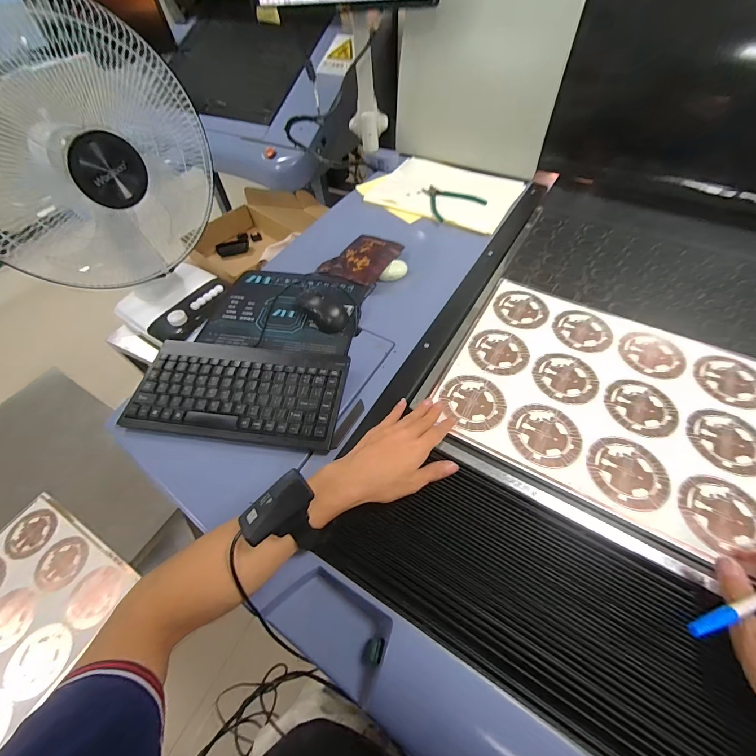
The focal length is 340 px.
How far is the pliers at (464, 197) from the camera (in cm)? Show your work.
Opposite edges: (429, 202), (487, 202)
True size across the line of sight ≈ 13.3 cm
Size in the image = 487 − 429 = 58 px
Depth = focal length × true size ÷ size in the image = 340 × 13.3 ÷ 58 = 78.0 cm
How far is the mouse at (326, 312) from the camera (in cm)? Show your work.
Opposite edges: (299, 297), (346, 327)
True size across the line of sight ≈ 9.4 cm
Size in the image = √((346 − 299)² + (327 − 297)²) = 56 px
Depth = focal length × true size ÷ size in the image = 340 × 9.4 ÷ 56 = 57.1 cm
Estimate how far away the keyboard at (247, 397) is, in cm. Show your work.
Opposite edges: (139, 384), (340, 406)
True size across the line of sight ≈ 28.9 cm
Size in the image = √((340 − 139)² + (406 − 384)²) = 202 px
Depth = focal length × true size ÷ size in the image = 340 × 28.9 ÷ 202 = 48.6 cm
